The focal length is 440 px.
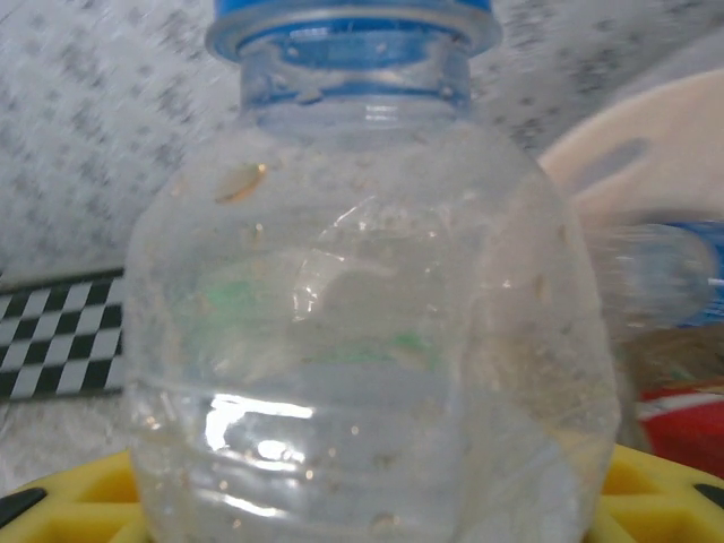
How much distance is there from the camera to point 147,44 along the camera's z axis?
15.60 inches

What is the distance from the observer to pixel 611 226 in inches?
11.33

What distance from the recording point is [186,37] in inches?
15.31

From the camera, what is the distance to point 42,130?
496 millimetres

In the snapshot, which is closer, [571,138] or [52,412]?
[571,138]

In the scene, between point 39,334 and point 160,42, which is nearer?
point 160,42

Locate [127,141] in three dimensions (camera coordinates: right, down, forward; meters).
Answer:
(-0.273, -0.150, 0.506)

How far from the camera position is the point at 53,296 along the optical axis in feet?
2.17

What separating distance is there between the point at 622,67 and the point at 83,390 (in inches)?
27.70

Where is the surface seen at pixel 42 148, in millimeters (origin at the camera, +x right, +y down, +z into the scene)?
(-384, -147, 522)

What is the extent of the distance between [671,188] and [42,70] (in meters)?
0.55

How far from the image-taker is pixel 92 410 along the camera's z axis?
59.3 centimetres

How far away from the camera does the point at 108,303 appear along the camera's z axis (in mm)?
620

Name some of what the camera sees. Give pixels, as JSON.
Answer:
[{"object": "clear bottle", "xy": [362, 283]}]

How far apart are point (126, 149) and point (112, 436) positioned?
0.36 metres

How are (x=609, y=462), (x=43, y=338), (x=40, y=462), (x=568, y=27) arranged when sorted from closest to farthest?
1. (x=609, y=462)
2. (x=568, y=27)
3. (x=40, y=462)
4. (x=43, y=338)

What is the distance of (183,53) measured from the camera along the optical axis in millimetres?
403

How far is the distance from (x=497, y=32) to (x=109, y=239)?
63.3 centimetres
